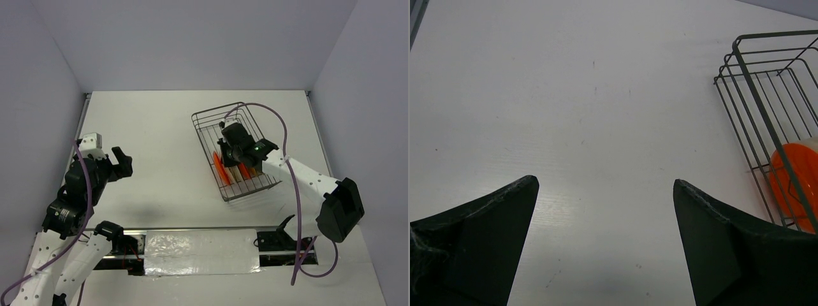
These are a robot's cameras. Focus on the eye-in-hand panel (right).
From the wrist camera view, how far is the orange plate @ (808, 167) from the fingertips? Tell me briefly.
Right now, the orange plate @ (808, 167) is 35.8 cm from the gripper tips.
